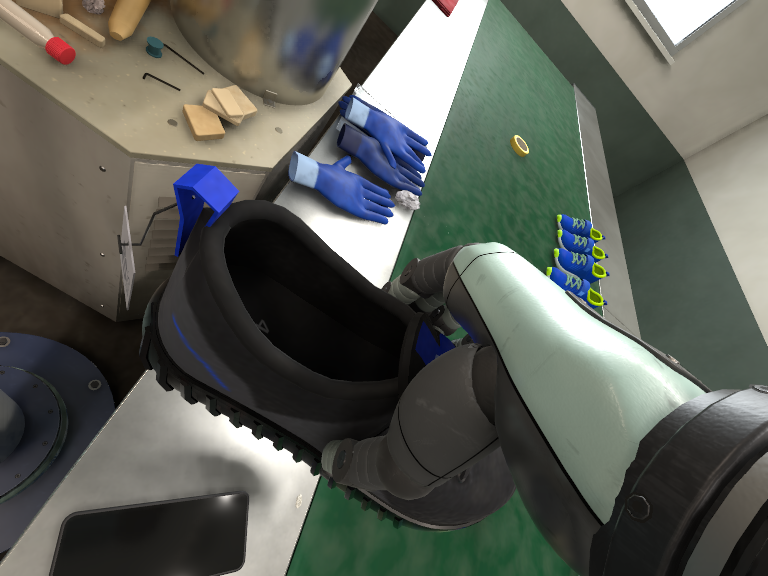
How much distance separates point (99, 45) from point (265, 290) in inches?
22.69

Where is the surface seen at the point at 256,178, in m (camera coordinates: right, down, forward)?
(-0.220, -0.189, 0.621)

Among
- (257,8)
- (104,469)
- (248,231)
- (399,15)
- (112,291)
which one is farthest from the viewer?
(399,15)

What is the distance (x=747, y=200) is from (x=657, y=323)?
990 millimetres

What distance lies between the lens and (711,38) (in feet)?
7.75

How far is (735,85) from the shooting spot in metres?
2.51

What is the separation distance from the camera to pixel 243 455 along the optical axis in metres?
0.42

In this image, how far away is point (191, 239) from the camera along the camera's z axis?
12.7cm

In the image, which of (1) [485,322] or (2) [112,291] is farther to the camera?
(2) [112,291]

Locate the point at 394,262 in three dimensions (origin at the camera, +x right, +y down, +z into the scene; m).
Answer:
(0.020, -0.049, 0.693)

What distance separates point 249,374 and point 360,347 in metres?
0.09

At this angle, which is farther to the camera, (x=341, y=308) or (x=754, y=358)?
(x=754, y=358)

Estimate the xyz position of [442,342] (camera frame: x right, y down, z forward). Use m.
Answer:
(0.026, 0.025, 0.162)

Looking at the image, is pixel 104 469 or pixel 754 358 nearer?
pixel 104 469

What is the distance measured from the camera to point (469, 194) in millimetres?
970

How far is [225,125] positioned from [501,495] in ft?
2.08

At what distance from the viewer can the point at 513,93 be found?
1.52 m

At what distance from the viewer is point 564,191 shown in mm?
1414

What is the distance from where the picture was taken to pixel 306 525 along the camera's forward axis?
16.97 inches

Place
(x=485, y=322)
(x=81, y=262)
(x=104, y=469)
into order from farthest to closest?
1. (x=81, y=262)
2. (x=104, y=469)
3. (x=485, y=322)

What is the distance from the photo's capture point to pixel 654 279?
100.78 inches

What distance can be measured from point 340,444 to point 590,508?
0.358 ft

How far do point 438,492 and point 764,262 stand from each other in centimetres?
288.0
